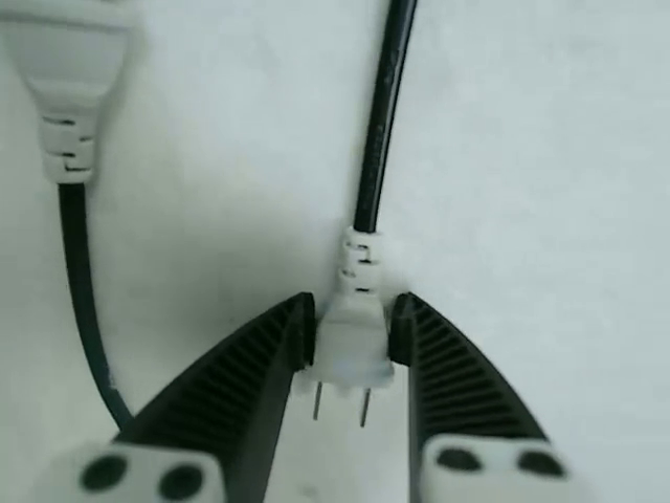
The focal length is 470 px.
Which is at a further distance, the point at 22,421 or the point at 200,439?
the point at 22,421

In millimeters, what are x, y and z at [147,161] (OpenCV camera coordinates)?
(-42, -19, 110)

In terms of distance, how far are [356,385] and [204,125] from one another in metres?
0.073

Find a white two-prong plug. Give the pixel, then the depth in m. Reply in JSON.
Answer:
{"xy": [355, 347], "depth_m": 0.118}

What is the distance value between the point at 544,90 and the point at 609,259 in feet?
0.147

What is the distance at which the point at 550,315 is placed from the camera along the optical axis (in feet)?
0.401

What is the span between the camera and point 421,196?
0.110m

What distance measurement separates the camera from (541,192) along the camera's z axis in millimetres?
109

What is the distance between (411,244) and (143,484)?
0.244 feet

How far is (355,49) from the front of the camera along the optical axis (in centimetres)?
9.8

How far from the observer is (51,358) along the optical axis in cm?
13.6

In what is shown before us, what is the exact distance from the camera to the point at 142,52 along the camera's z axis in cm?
10.0

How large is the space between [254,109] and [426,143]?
3.8 cm

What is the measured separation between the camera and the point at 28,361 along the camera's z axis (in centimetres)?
13.7

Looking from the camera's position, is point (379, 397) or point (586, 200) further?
point (379, 397)

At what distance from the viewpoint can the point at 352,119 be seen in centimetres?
10.4

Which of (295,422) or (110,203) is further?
(295,422)

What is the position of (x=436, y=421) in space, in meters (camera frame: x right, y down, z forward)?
(0.019, 0.032, 0.087)
